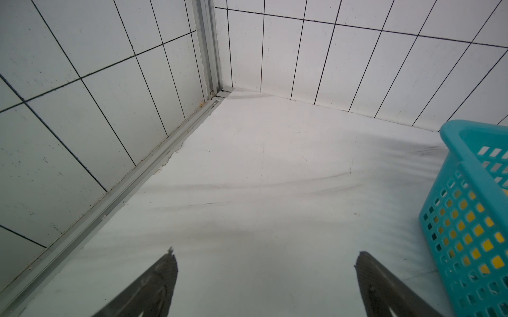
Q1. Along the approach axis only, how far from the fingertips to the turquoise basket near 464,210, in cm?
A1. About 5.2 cm, forward only.

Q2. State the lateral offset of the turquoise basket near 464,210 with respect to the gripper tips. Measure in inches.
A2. 6.7 in to the right, roughly.

